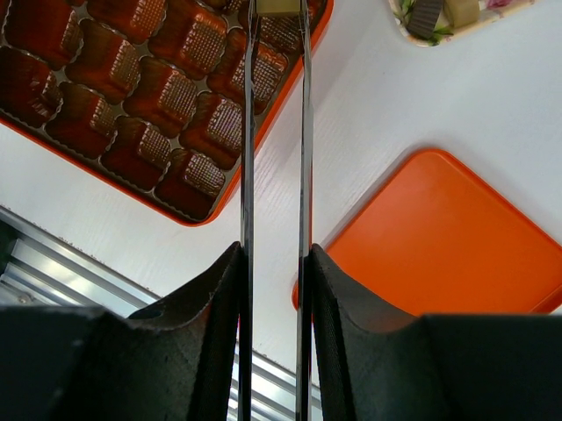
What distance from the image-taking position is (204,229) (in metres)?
0.303

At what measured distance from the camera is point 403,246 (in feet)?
0.950

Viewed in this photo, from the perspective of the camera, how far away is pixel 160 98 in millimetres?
252

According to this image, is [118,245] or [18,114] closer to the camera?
[18,114]

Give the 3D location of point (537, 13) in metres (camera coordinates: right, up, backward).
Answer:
(0.174, 0.134, -0.233)

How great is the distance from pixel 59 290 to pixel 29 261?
0.128ft

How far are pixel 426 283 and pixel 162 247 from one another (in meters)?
0.237

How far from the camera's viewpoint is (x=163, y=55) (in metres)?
0.228

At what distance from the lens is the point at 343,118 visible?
10.42 inches

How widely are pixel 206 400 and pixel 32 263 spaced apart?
13.37 inches

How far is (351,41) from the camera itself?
0.812 ft

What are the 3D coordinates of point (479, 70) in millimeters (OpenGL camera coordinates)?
(142, 101, -246)

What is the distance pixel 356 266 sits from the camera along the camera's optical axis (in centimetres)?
29.8

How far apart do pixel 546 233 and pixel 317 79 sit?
223 mm

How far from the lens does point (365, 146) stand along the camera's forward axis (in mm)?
269

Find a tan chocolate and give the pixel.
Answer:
(277, 8)

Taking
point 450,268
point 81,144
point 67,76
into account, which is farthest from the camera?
point 450,268

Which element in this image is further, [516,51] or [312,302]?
[516,51]
